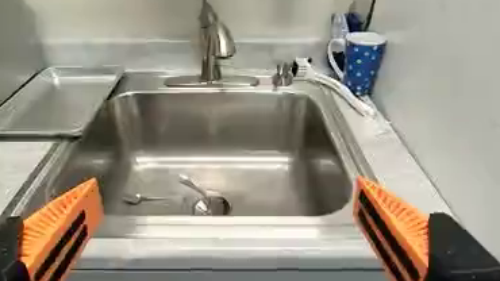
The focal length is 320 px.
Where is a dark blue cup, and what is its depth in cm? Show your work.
Pixel: (364, 46)
Opposite edges: (347, 62), (380, 65)
Span in the image = √((380 - 347)² + (65 - 62)²) = 33 px
Physical span ≈ 7.3 cm
Depth = focal length · physical span / span in the image = 320 · 7.3 / 33 = 70.8 cm
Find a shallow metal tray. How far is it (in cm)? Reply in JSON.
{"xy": [57, 103], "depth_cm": 75.8}
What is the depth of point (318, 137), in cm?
70.6
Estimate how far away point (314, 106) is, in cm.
74.7
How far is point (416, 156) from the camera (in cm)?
58.2
